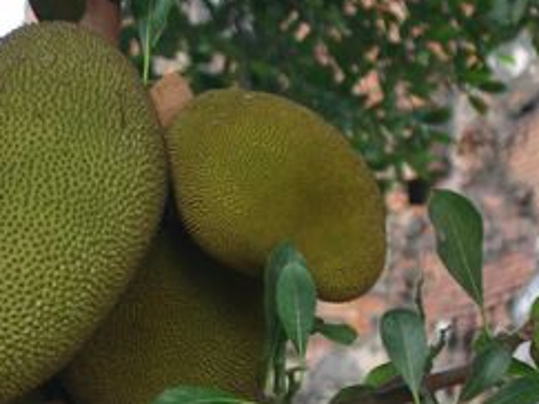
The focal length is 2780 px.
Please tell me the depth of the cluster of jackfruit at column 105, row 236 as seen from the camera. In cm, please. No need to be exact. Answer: about 241 centimetres
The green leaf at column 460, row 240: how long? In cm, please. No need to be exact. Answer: about 11 centimetres
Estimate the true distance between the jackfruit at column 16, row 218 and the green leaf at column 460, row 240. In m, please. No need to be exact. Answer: about 0.45 metres
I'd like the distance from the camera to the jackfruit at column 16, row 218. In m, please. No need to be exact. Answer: about 2.37 metres
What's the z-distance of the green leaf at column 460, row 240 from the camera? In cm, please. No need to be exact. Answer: about 256 centimetres
